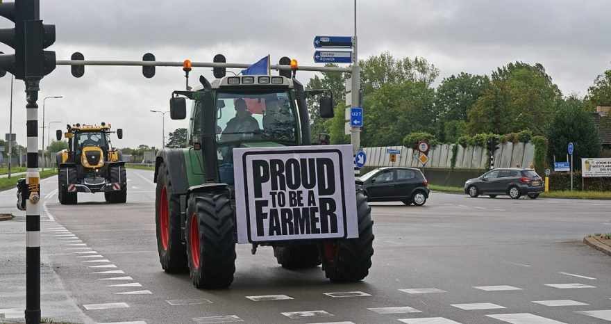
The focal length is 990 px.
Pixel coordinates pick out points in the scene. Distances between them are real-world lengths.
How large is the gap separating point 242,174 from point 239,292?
1350mm

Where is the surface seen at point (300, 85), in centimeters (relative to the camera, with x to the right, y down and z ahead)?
(-7, -101, 1298)

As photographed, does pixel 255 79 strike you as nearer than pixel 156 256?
Yes

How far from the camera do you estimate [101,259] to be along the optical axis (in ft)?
49.6

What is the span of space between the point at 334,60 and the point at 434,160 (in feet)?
117

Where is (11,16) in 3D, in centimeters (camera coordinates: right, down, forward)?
(-247, -122, 829)

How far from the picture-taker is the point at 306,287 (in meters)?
11.6

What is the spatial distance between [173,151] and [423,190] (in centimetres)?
2410

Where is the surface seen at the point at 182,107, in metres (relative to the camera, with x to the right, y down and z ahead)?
(-1.54, -0.68, 12.34)

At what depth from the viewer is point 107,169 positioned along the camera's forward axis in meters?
37.5

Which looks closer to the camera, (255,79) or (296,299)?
(296,299)

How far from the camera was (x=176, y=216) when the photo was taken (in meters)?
13.0

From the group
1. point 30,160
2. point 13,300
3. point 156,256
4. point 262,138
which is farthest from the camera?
point 156,256

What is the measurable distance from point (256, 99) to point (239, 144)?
2.23ft

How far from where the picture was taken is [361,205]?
11.8 metres

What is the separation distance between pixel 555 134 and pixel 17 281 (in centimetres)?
4778

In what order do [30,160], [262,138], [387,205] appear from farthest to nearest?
[387,205], [262,138], [30,160]

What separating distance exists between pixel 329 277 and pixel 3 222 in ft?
49.3

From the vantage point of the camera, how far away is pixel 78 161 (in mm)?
37656

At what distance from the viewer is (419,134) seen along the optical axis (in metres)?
72.5

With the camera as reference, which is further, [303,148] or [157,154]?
[157,154]

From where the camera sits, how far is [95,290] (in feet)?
37.2

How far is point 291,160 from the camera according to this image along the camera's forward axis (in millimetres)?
11453
